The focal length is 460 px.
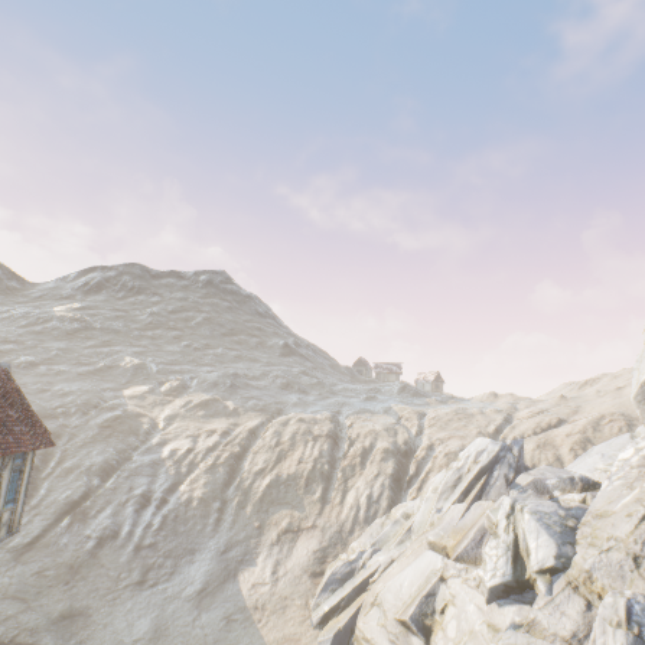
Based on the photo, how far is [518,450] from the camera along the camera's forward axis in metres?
30.6

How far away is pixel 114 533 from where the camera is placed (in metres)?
36.7

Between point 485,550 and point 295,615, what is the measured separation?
13095 millimetres

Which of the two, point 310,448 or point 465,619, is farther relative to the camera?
point 310,448

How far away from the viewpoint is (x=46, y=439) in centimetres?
1942

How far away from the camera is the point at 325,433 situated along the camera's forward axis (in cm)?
5249

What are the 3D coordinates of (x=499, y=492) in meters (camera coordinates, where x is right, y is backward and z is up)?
(11.11, -28.92, -10.50)

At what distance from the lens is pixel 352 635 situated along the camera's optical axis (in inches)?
1094

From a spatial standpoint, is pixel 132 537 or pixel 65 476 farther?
pixel 65 476

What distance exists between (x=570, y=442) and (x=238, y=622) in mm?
30896

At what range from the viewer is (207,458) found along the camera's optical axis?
48.2 m

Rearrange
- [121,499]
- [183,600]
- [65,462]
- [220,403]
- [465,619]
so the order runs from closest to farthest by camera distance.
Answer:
[465,619]
[183,600]
[121,499]
[65,462]
[220,403]

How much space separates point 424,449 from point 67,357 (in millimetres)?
56453

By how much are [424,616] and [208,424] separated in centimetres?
3697

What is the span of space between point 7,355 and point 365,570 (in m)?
61.6

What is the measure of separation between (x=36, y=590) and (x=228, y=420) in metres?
27.9

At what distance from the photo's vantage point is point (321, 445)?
4984cm

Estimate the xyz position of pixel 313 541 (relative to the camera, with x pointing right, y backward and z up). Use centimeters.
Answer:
(-49, -3687, -1660)

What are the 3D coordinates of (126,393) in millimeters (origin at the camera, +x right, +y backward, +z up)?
(-25649, -64019, -9121)

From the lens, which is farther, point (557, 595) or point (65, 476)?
point (65, 476)

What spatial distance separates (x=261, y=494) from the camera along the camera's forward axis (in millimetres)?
42437

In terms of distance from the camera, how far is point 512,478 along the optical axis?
2934cm

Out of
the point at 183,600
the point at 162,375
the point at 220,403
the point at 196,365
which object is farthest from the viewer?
the point at 196,365
